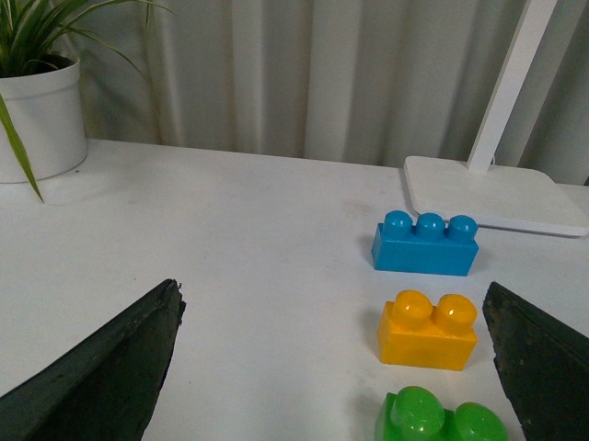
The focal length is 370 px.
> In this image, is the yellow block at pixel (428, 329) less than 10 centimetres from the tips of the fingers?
Nope.
